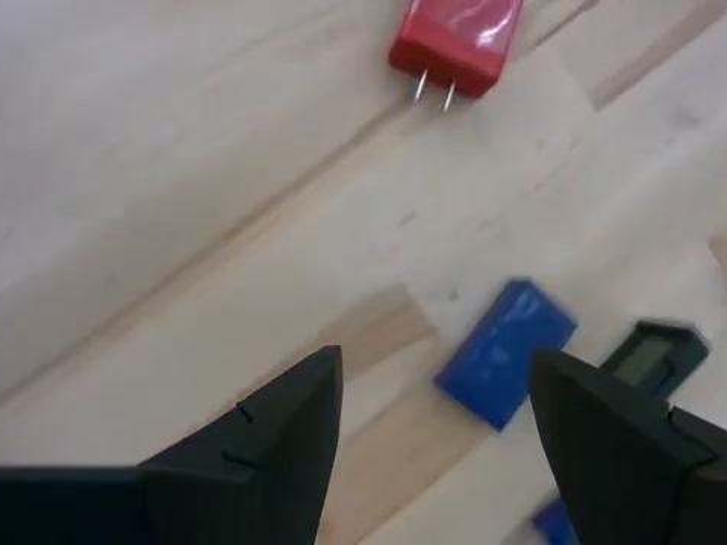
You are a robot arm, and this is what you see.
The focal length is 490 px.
1. Does the small red plastic block appear on the left or right relative to the tool tip?
a) right
b) left
a
2. How far in front of the end effector tip, along its axis, is the small red plastic block?
a) 32 cm
b) 16 cm
c) 23 cm
d) 11 cm
d
3. As seen by the hand camera, should the hand move up or down to line up on the small red plastic block?
a) up
b) down
a
